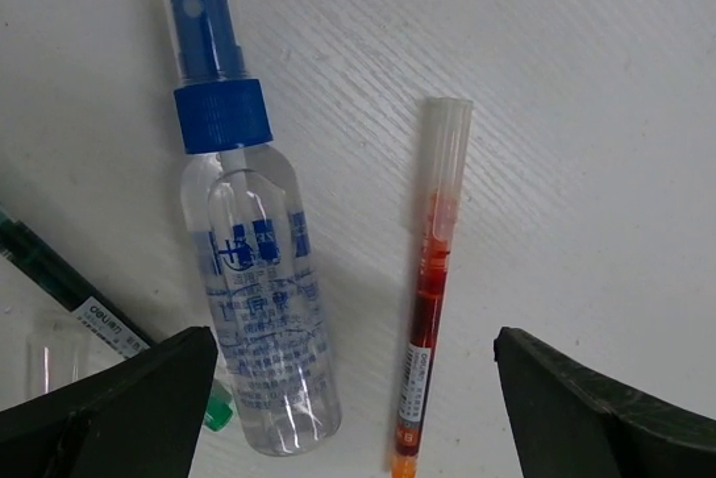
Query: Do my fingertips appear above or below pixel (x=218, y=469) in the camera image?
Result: The fingertips appear above pixel (x=218, y=469) in the camera image.
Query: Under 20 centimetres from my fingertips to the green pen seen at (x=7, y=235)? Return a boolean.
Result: True
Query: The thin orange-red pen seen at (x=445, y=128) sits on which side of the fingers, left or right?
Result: The thin orange-red pen seen at (x=445, y=128)? right.
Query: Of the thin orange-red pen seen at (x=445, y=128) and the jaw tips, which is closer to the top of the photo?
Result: The thin orange-red pen seen at (x=445, y=128) is nearer the top of the photo than the jaw tips.
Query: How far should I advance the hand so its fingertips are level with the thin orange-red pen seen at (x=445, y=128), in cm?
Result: Around 5.9 centimetres forward.
